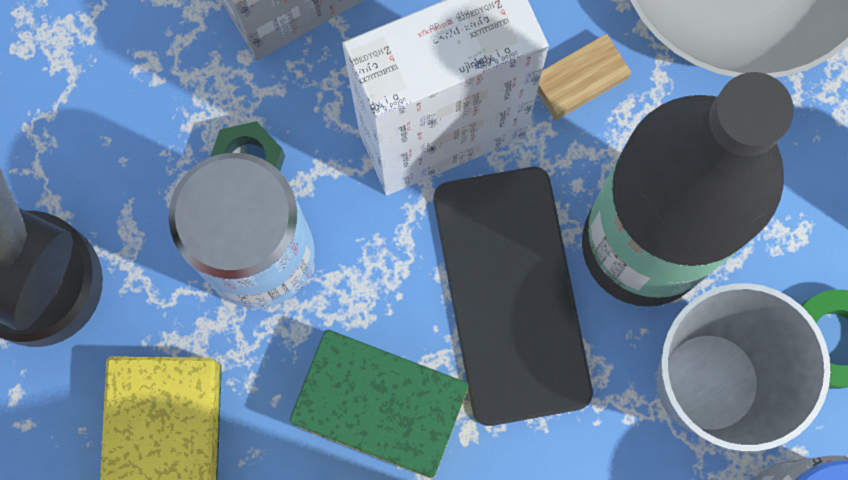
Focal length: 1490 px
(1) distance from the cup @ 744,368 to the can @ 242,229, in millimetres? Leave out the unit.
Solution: 307
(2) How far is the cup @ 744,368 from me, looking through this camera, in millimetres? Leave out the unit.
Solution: 863
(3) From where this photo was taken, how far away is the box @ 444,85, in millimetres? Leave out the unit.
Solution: 710
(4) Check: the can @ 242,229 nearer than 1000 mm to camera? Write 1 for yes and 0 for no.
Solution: 1
